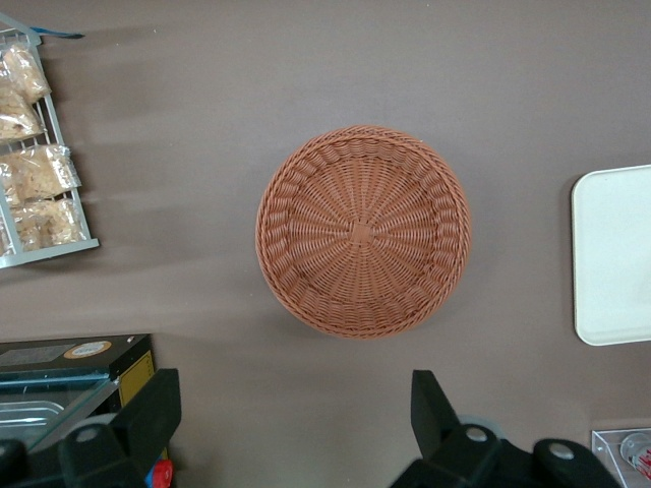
How far apart are the fingertips and the emptied basket at (363, 230)?
~42.9 cm
